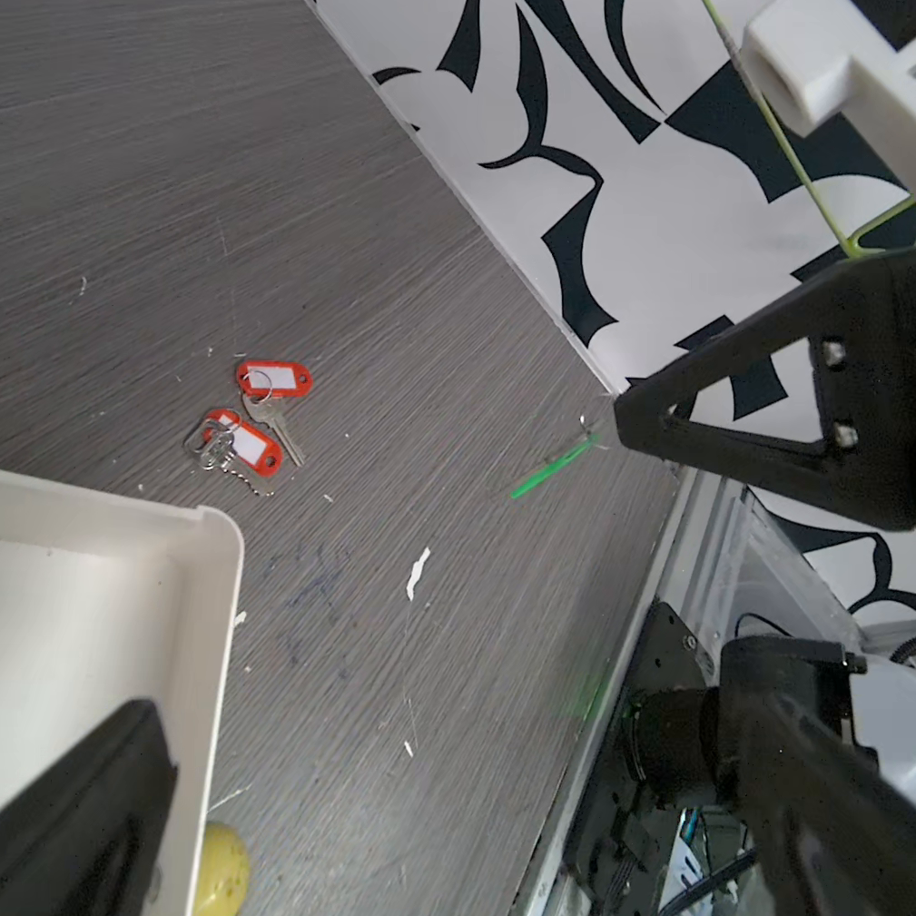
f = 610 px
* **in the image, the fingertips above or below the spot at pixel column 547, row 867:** above
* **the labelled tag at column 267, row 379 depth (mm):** 376
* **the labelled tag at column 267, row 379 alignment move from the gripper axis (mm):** left: 109; down: 75
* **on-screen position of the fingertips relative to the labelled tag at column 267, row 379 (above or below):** below
